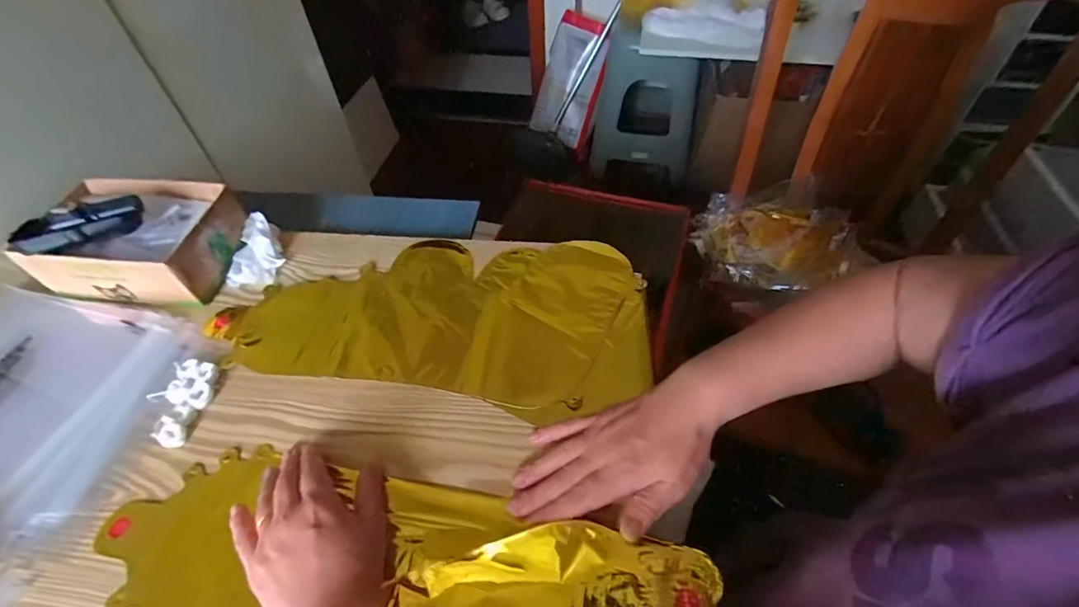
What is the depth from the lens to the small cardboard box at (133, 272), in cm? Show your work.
Edges: (6, 248), (232, 259)
True span across the view ≈ 25.1 cm
Apparent span = √((232 − 6)² + (259 − 248)²) = 226 px
Focal length ≈ 470 px
Distance = focal length × true span ÷ apparent span = 470 × 25.1 ÷ 226 = 52.2 cm
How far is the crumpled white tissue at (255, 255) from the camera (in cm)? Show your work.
Edges: (260, 211), (234, 287)
True span across the view ≈ 9.3 cm
Apparent span = √((260 − 234)² + (287 − 211)²) = 80 px
Distance = focal length × true span ÷ apparent span = 470 × 9.3 ÷ 80 = 54.6 cm
